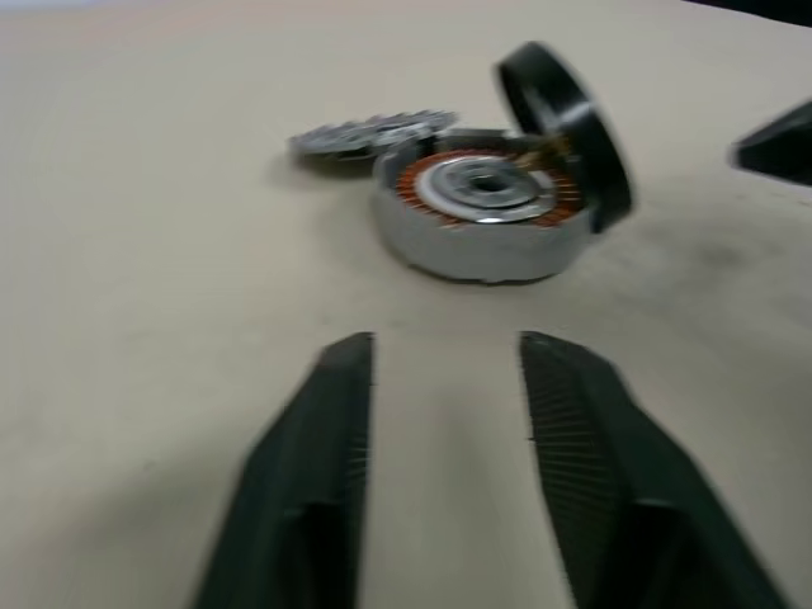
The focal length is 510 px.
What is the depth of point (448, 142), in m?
0.238
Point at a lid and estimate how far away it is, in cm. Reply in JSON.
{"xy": [548, 102], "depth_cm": 17.2}
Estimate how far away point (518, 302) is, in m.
0.191
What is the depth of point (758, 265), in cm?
20.7
